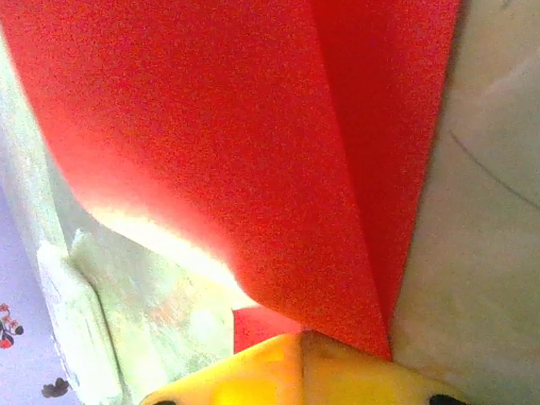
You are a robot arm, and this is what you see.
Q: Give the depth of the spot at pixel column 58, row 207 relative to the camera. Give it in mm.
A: 288 millimetres
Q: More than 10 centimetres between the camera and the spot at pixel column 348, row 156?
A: nope
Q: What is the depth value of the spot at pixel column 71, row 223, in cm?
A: 26.9 centimetres
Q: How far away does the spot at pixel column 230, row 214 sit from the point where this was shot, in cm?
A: 8.9 centimetres
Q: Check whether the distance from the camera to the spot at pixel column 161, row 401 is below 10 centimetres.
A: yep
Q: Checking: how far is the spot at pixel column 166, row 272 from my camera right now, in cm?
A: 15.8 centimetres
